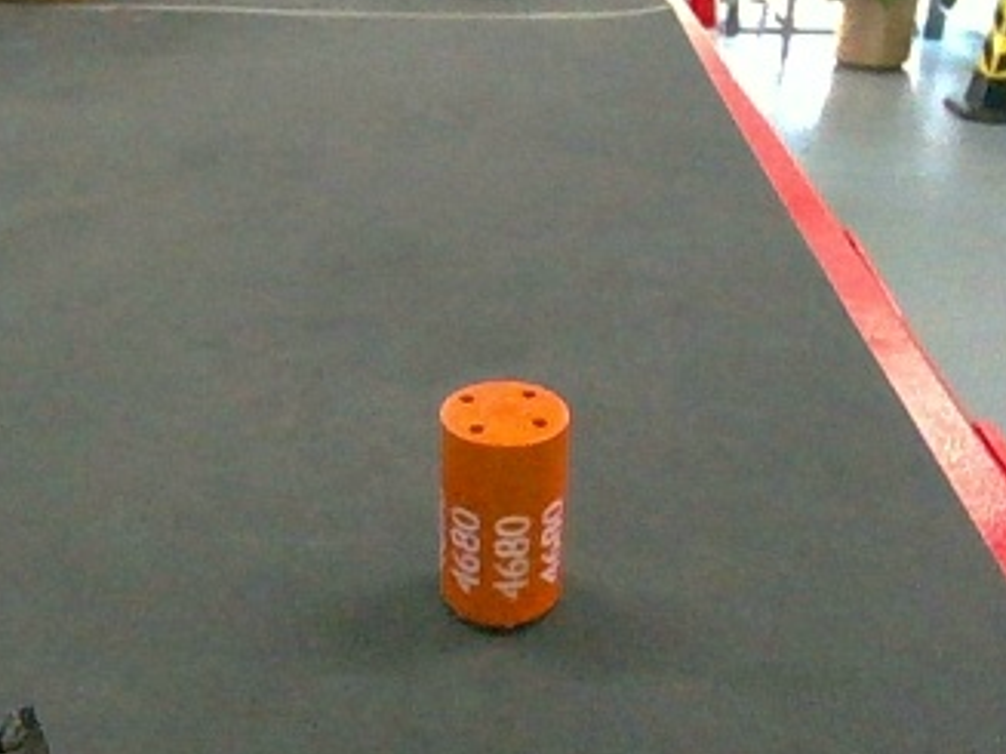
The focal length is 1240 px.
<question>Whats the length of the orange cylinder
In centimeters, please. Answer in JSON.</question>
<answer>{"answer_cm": 8.8}</answer>
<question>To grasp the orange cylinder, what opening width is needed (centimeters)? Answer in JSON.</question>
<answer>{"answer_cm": 4.3}</answer>
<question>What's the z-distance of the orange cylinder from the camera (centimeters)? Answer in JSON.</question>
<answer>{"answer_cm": 41.5}</answer>
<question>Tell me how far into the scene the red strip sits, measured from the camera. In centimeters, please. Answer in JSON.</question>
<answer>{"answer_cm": 52.7}</answer>
